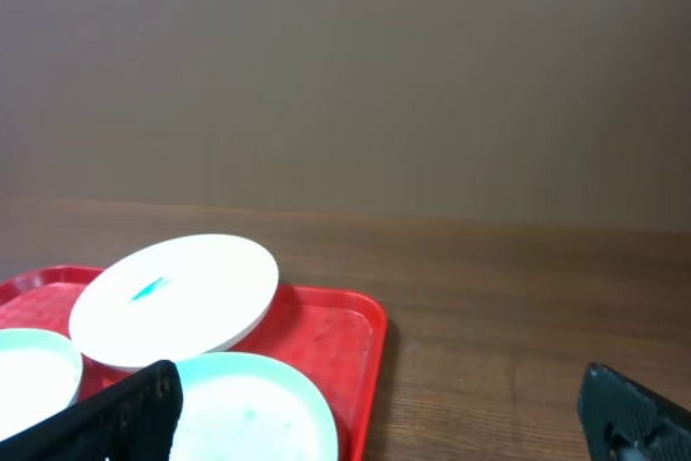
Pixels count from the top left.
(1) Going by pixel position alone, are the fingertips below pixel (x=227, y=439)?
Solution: no
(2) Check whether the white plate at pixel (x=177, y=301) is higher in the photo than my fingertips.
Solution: yes
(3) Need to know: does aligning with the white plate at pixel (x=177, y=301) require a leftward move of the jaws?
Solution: yes
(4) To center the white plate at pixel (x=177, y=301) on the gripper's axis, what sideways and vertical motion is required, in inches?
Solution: 8.1 inches to the left, 6.6 inches down
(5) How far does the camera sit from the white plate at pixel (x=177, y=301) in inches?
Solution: around 16.3 inches
